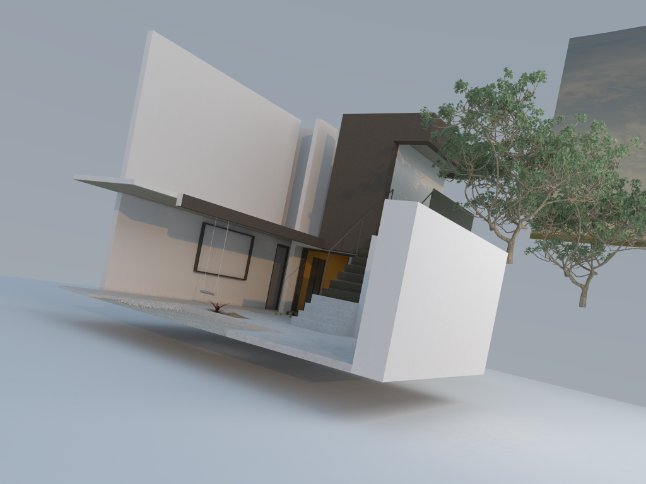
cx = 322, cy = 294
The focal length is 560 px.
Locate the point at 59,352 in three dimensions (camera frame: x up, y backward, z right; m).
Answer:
(-0.86, -8.21, -3.88)

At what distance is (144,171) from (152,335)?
378 centimetres

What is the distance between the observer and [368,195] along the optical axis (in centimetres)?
1472

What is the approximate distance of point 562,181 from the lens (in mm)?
11085

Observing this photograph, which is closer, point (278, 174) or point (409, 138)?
point (409, 138)

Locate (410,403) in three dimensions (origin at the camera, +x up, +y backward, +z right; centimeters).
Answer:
(-189, -964, 151)

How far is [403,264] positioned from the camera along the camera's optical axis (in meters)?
7.15

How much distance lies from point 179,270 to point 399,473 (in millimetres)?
9692

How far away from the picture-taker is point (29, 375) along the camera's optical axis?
6.61 metres

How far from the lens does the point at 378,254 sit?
7367 millimetres

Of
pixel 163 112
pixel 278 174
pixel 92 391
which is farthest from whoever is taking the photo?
pixel 278 174

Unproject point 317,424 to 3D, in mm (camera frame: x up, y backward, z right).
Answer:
(-1619, -6938, -75)

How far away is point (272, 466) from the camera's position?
508cm

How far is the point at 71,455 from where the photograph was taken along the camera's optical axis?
442 cm

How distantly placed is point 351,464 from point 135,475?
2181 mm

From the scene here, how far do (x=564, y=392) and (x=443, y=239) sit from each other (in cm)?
1069

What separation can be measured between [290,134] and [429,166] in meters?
4.21

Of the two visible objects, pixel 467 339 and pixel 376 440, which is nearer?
pixel 376 440

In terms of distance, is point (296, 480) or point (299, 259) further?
point (299, 259)

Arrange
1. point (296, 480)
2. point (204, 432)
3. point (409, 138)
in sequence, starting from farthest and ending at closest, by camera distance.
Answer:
point (409, 138) > point (204, 432) > point (296, 480)

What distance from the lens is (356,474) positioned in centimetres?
531

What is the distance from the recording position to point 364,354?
7.34 m

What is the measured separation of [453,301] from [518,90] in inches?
179
